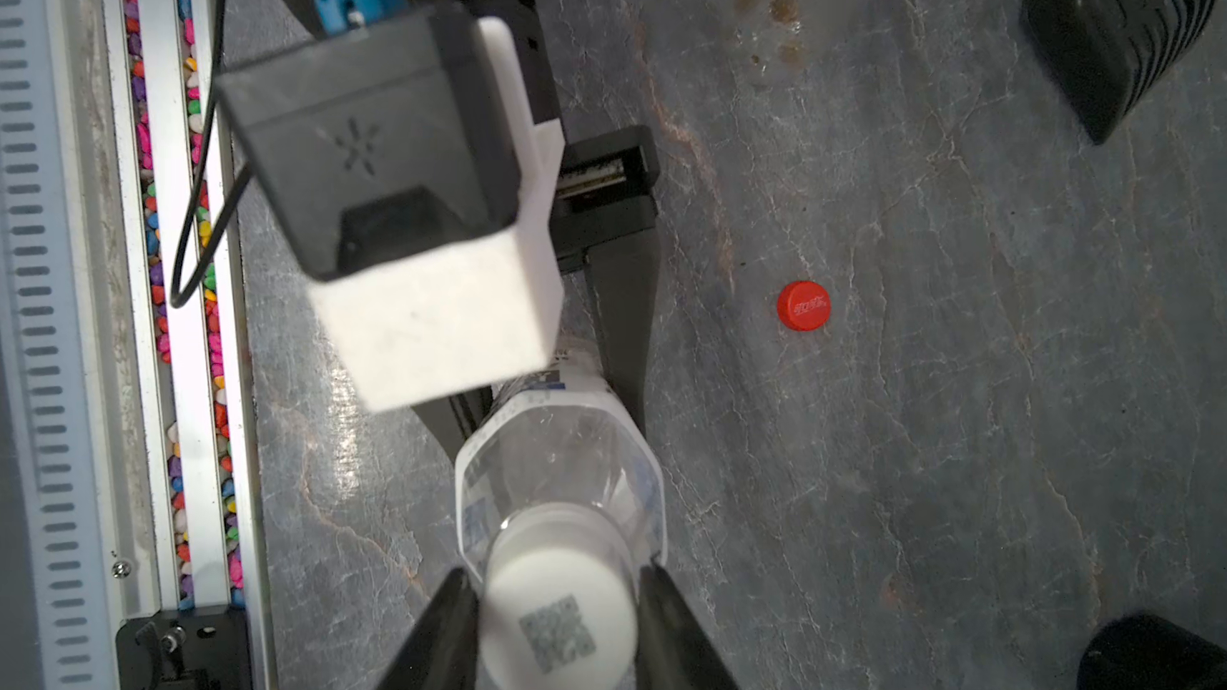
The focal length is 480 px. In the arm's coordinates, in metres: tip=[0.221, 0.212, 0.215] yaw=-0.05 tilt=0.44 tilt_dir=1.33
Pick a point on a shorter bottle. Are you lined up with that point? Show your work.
Shorter bottle: at (570, 615)
Spot straight below the gripper: (555, 600)
Gap right in the image: about 0.002 m
Gap up in the image: about 0.002 m
Image right, in the arm's axes = (cos(yaw), sin(yaw)) = (cos(-0.05), sin(-0.05)) = (0.999, -0.050)
Image up, in the arm's axes = (-sin(yaw), cos(yaw)) = (0.050, 0.999)
Move = gap right * image right + gap up * image up = 0.002 * (0.999, -0.050) + 0.002 * (0.050, 0.999) = (0.002, 0.002) m
New position = tip + move = (0.221, 0.212) + (0.002, 0.002) = (0.223, 0.214) m
Length of the move = sqrt(0.002^2 + 0.002^2) = 0.003 m
Lined up (within 0.02 m)? 0.003 < 0.02, so yes
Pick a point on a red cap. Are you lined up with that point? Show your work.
Red cap: at (803, 303)
Spot straight below the gripper: (555, 600)
Gap right in the image: about 0.169 m
Gap up in the image: about 0.058 m
Image right, in the arm's axes = (cos(yaw), sin(yaw)) = (cos(-0.05), sin(-0.05)) = (0.999, -0.050)
Image up, in the arm's axes = (-sin(yaw), cos(yaw)) = (0.050, 0.999)
Move = gap right * image right + gap up * image up = 0.169 * (0.999, -0.050) + 0.058 * (0.050, 0.999) = (0.172, 0.049) m
New position = tip + move = (0.221, 0.212) + (0.172, 0.049) = (0.393, 0.261) m
Length of the move = sqrt(0.172^2 + 0.049^2) = 0.179 m
Lined up (within 0.02 m)? 0.179 >= 0.02, so no
